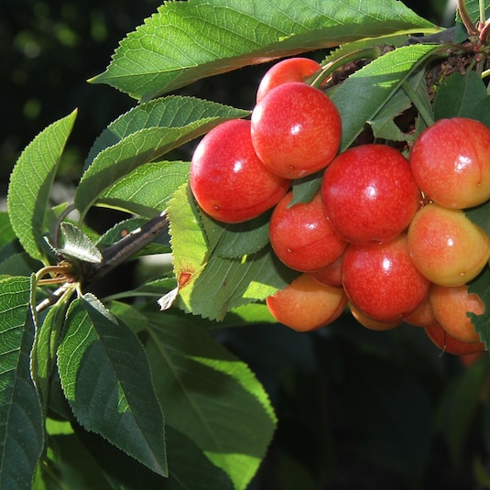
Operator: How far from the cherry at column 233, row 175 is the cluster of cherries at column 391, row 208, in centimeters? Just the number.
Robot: 3.6
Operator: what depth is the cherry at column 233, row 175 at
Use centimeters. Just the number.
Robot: 27.8
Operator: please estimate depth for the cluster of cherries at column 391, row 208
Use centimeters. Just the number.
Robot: 27.3
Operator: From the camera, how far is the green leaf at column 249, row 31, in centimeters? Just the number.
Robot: 30.7
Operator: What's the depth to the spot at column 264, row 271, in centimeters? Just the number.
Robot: 31.0
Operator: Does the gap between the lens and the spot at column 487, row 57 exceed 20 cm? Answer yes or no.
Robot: yes
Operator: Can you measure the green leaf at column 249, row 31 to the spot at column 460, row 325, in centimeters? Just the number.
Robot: 8.7
